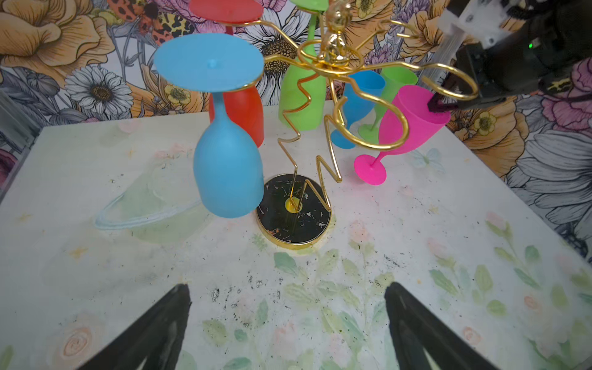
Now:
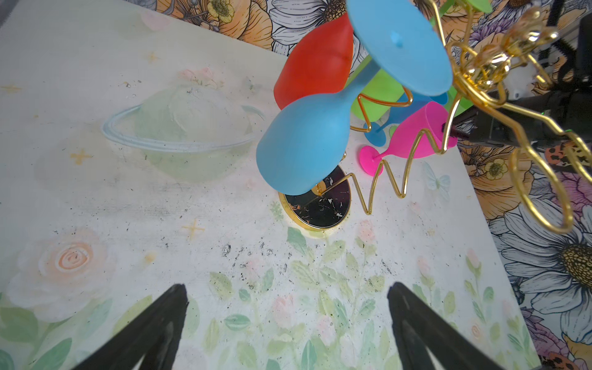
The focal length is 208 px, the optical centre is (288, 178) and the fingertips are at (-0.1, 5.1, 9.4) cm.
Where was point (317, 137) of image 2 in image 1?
[224, 161]
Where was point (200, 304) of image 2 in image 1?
[196, 357]
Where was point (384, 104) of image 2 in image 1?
[300, 109]
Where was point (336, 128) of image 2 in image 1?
[232, 146]
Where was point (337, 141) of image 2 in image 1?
[241, 155]
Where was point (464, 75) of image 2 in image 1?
[318, 61]
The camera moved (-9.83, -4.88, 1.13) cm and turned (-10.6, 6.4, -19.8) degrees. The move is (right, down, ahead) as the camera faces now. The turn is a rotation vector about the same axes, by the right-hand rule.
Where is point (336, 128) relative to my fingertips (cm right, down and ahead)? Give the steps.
Match in image 1: (232, 146)
Lens distortion: small
Corrected for the turn = (232, 146) rotated by (10.6, -6.4, 19.8) degrees = (225, 80)
Disparity in x = 225 - 336 = -111 px
Pixels from centre = 225 - 288 = -63 px
Depth = (focal length × move right - pixels from centre × move ahead) / disparity = (208 × (-9.83) - (-63) × 1.13) / (-111) = (-2044.64 - (-71.19)) / (-111) = -1973.45 / (-111) = 17.8 cm
Right of the camera ≈ 4.0 cm
Down from the camera ≈ -4.0 cm
Offset = (right, down, depth) - fingertips = (4.0, -4.0, 17.8) - (-0.1, 5.1, 9.4) = (4.1, -9.1, 8.4) cm
Would closing now pinch that exact spot? no
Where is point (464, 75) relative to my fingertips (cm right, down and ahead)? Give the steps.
Match in image 1: (318, 61)
Lens distortion: small
Corrected for the turn = (318, 61) rotated by (10.6, -6.4, 19.8) degrees = (346, 24)
Disparity in x = 346 - 464 = -118 px
Pixels from centre = 346 - 288 = 58 px
Depth = (focal length × move right - pixels from centre × move ahead) / disparity = (208 × (-9.83) - 58 × 1.13) / (-118) = (-2044.64 - 65.54) / (-118) = -2110.18 / (-118) = 17.9 cm
Right of the camera ≈ 15.2 cm
Down from the camera ≈ -8.3 cm
Offset = (right, down, depth) - fingertips = (15.2, -8.3, 17.9) - (-0.1, 5.1, 9.4) = (15.3, -13.4, 8.5) cm
Would closing now pinch that exact spot? no
